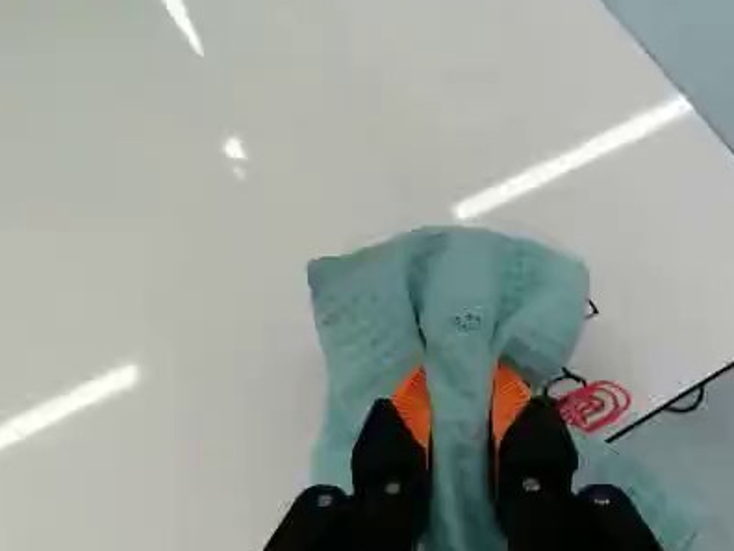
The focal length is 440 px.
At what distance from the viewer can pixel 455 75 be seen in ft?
1.083

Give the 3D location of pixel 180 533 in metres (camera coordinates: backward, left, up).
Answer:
(-0.254, 0.099, -0.140)

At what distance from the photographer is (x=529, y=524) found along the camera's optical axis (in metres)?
0.105

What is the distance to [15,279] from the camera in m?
0.334

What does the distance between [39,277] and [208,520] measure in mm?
195

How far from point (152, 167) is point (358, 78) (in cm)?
15.7

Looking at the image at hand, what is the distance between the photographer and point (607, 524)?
10.1cm

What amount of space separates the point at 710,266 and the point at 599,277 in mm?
72

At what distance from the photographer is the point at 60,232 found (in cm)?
34.1

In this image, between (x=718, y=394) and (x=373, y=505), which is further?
(x=718, y=394)

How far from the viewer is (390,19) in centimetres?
35.9

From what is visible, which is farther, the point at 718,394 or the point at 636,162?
the point at 718,394

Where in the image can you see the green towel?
[464,281]

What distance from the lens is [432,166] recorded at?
0.307 metres

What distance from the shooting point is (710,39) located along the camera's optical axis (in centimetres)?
120.0

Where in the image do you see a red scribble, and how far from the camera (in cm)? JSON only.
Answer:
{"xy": [594, 405], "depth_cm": 23.2}

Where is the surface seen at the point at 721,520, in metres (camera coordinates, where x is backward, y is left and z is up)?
(-0.781, -0.751, -0.524)

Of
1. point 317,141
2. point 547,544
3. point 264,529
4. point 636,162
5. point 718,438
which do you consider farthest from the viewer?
point 718,438

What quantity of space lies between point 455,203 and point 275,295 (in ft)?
0.427
